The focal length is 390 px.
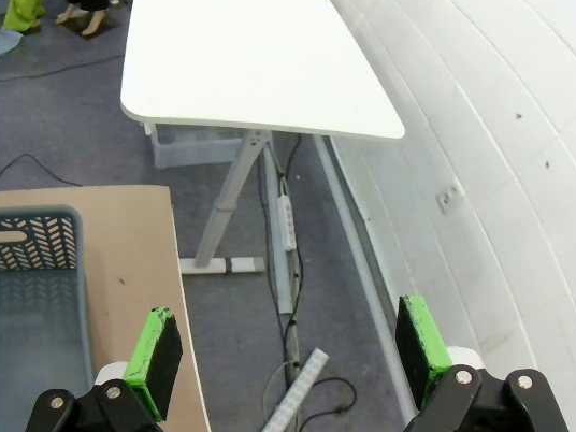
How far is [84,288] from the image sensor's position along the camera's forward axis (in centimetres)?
30.8

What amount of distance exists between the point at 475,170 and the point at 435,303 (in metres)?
0.501

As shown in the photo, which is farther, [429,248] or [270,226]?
[270,226]

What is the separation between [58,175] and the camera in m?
1.562

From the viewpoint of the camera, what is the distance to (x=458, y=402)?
0.078 metres

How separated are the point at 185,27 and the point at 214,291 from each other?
1126mm

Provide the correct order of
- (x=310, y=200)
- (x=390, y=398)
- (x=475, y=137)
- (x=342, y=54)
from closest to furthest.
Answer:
(x=342, y=54)
(x=475, y=137)
(x=390, y=398)
(x=310, y=200)

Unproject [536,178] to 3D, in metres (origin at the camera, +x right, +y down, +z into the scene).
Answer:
(0.685, -0.106, 0.923)

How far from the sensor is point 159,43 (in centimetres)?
62.3

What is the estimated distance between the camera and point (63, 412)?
0.253 ft

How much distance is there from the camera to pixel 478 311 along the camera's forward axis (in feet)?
3.677

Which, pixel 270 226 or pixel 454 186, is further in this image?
pixel 270 226

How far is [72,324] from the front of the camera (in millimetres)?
392

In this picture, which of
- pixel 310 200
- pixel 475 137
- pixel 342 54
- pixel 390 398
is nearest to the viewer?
pixel 342 54

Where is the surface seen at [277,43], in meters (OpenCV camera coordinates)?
(-0.023, -0.360, 0.763)

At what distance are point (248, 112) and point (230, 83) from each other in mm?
75

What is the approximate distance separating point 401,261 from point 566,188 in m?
0.771

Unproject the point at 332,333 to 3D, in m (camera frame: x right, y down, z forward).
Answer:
(0.191, 0.508, 1.627)

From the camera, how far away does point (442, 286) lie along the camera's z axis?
1289 millimetres

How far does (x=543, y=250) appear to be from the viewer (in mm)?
903

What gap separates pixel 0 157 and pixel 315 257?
62.95 inches

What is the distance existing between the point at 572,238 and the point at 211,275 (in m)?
1.335
